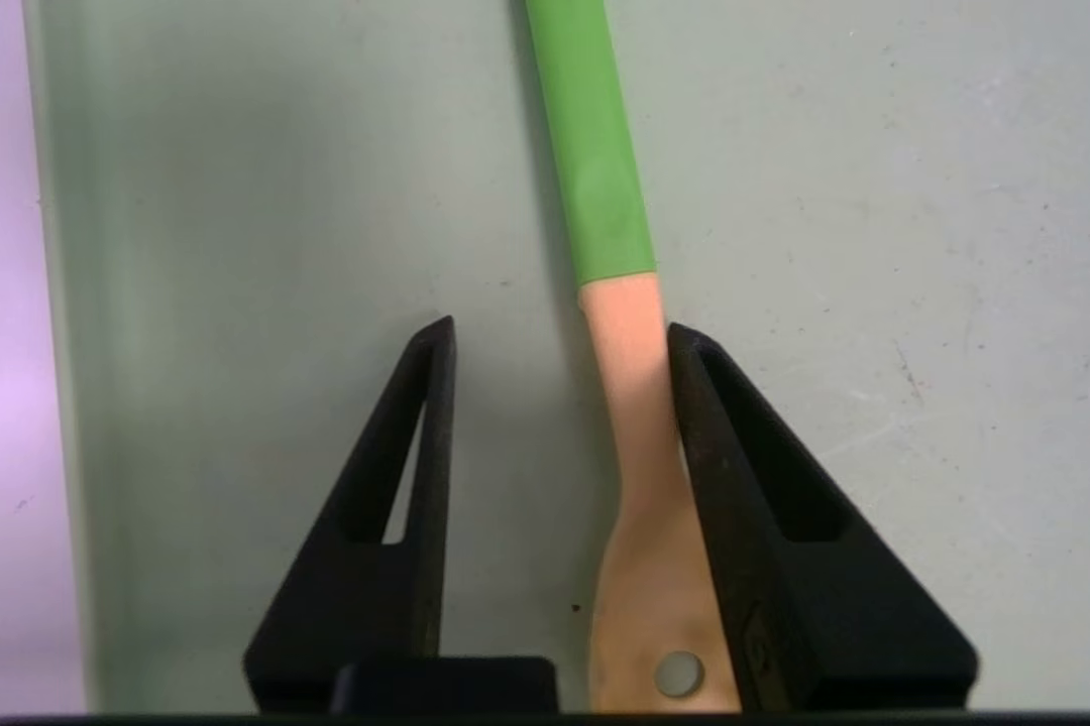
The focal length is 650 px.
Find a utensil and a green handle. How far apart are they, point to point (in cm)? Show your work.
Utensil: at (634, 403), depth ≈ 11.4 cm
Green handle: at (590, 150), depth ≈ 10.6 cm
Difference across the image ≈ 4.3 cm
Depth difference = 11.4 − 10.6 = 0.8 cm
Total distance = √(difference across the image² + depth difference²) = √(4.3² + 0.8²) = 4.4 cm
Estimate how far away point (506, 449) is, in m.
0.115
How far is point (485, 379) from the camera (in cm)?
11.5
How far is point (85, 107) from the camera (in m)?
0.116
